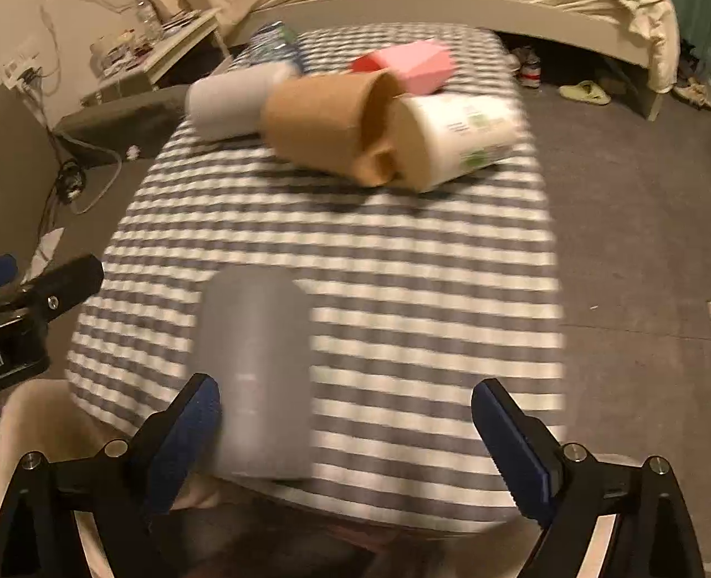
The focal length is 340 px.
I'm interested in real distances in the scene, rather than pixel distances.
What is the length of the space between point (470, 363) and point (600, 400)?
649 millimetres

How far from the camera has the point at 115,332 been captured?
0.773ft

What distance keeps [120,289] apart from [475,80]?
1.364ft

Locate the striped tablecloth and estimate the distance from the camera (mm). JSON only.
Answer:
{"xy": [403, 267], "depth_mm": 222}

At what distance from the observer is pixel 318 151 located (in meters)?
0.223

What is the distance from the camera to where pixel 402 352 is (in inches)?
7.75

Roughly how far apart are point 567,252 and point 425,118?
74.1 centimetres

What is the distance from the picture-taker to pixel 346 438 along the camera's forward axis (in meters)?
0.179

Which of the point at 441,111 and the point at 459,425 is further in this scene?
the point at 441,111

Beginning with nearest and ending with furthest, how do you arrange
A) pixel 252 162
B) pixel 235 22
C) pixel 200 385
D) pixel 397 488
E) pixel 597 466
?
pixel 597 466, pixel 200 385, pixel 397 488, pixel 252 162, pixel 235 22

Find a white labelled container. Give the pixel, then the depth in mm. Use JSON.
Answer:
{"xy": [458, 137], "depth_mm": 197}

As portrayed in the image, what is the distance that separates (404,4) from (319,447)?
129.3 centimetres

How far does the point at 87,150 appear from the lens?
27.89 inches

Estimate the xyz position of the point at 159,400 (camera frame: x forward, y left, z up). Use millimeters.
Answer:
(204, 138, -80)

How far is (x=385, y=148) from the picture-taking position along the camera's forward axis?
0.267 m

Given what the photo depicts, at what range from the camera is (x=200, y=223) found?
0.886 feet

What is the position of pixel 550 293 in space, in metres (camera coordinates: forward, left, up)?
(0.195, -0.126, -0.004)

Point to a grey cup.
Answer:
(254, 378)

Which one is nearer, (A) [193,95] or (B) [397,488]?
(B) [397,488]

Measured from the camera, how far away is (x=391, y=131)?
231 millimetres
